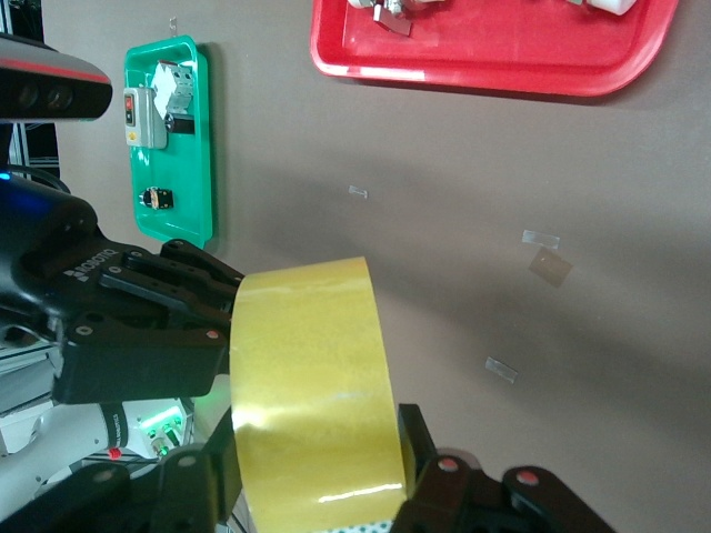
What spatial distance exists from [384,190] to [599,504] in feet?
1.17

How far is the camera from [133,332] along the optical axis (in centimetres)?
19.9

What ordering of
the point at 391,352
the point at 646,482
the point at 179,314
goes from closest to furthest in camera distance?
the point at 179,314, the point at 646,482, the point at 391,352

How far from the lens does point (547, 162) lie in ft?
1.16

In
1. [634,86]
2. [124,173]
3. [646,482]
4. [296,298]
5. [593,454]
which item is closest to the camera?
[296,298]

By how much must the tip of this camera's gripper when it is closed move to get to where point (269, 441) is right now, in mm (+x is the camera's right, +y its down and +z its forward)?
(-20, 1, -14)

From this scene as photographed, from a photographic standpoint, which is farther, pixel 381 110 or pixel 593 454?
pixel 381 110

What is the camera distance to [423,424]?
0.454 ft

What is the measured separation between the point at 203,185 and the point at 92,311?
1.723ft

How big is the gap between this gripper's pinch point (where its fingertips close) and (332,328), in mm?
37

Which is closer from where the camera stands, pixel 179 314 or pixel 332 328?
pixel 332 328

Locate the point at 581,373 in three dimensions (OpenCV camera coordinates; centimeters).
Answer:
(19.0, 9.0, 36.3)

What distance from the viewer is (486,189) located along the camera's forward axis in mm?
393

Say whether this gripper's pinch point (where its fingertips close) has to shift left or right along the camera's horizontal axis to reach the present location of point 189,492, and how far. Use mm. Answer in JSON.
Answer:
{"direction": "left", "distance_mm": 29}

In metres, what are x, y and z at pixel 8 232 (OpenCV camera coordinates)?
(-0.153, -0.016, 0.186)

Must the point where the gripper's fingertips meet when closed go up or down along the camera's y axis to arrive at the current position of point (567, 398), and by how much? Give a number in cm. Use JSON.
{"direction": "down", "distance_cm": 5.4}

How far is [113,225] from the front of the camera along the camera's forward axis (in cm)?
102.9

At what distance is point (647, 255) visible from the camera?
318mm

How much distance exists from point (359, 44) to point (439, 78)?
0.419 feet

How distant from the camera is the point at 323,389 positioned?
0.504 ft

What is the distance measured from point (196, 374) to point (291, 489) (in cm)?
9.0

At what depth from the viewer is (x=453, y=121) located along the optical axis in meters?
0.40

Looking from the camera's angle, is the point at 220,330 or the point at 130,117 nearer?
the point at 220,330

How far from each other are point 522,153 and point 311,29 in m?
0.27

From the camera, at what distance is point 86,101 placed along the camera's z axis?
0.21 meters

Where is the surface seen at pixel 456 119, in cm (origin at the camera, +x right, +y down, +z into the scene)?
(9.2, -14.0, 40.2)

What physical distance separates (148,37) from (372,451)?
2.872 ft
